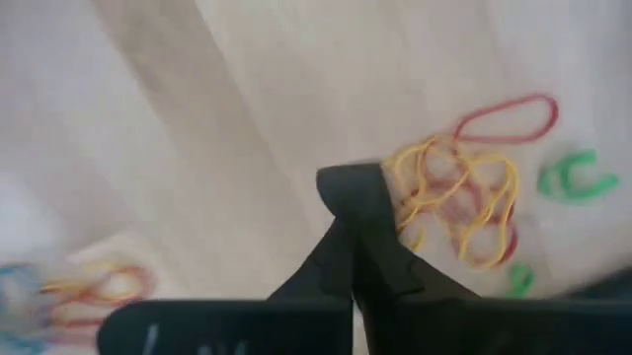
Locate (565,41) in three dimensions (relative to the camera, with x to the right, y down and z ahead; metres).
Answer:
(0.148, -0.080, 0.187)

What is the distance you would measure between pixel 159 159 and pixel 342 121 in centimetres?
11.1

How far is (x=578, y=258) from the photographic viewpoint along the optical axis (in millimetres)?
237

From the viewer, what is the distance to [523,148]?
0.677 feet

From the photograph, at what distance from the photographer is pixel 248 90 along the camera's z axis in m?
0.183

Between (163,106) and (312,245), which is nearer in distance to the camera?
(163,106)

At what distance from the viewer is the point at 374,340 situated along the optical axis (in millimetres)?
73

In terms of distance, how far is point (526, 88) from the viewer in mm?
194

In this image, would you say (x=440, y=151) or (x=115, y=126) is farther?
(x=440, y=151)

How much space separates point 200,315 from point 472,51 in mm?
203

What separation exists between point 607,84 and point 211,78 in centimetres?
24.0

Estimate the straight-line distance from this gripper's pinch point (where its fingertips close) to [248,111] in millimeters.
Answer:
107

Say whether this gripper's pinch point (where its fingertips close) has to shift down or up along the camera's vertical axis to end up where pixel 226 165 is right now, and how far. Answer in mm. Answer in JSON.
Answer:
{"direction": "up", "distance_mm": 26}

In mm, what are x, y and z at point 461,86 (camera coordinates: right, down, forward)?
(88, -54, 191)

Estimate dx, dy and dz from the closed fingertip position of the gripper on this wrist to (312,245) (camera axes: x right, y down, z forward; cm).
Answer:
(-1.2, 2.8, 10.8)

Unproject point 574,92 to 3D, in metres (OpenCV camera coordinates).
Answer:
(0.161, -0.053, 0.197)

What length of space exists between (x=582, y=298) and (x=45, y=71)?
1.292ft

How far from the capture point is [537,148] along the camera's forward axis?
0.207 meters

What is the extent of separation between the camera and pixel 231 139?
0.190m

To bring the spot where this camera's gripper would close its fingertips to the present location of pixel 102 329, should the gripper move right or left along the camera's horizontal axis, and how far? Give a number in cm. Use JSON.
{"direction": "left", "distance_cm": 3.4}

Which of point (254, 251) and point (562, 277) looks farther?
point (562, 277)

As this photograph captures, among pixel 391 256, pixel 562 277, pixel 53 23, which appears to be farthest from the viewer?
pixel 562 277

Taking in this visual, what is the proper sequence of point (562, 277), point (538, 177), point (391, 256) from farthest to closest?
point (562, 277) > point (538, 177) > point (391, 256)

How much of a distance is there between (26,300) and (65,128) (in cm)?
12.5

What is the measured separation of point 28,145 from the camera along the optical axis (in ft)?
0.598

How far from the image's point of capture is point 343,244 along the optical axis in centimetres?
7.9
